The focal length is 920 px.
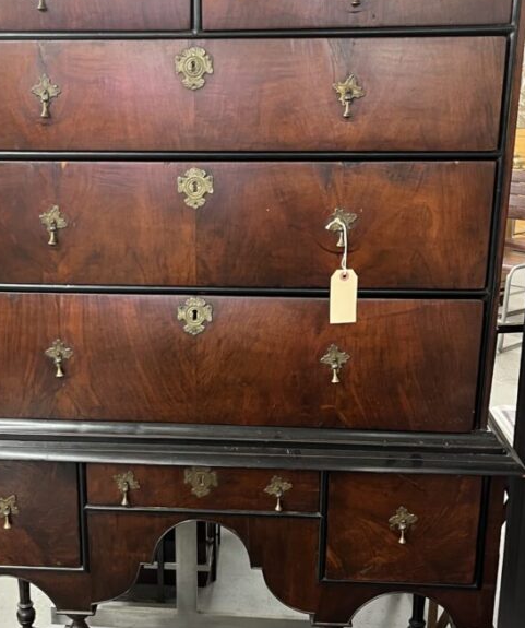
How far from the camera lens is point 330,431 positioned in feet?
5.10

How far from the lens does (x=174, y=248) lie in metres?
1.50

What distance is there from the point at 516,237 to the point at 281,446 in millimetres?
4286

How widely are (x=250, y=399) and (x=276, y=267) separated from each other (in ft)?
0.76

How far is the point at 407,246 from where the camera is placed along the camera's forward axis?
149 cm

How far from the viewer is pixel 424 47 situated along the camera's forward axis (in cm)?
142

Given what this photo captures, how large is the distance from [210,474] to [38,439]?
0.99ft

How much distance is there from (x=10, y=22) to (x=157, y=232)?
39cm

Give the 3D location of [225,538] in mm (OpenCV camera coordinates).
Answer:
(-121, 740, 2984)

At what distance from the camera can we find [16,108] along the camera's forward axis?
1.47 metres

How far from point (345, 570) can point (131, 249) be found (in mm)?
668

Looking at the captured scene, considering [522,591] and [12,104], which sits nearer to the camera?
[12,104]

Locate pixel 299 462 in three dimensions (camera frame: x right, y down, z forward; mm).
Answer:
(61, 246, 1513)

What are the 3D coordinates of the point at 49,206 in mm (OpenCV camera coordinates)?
(-348, -174, 1502)

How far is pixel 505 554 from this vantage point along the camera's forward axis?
80.2 inches

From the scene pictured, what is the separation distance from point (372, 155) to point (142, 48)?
1.29 feet

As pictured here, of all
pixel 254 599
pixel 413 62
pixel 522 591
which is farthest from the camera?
pixel 254 599

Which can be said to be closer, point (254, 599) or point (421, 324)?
point (421, 324)

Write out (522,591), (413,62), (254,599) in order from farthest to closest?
(254,599) → (522,591) → (413,62)

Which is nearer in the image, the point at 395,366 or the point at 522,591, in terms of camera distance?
the point at 395,366

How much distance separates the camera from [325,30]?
1429 mm

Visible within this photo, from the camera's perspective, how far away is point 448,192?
1.47 metres

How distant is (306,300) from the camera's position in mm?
1518
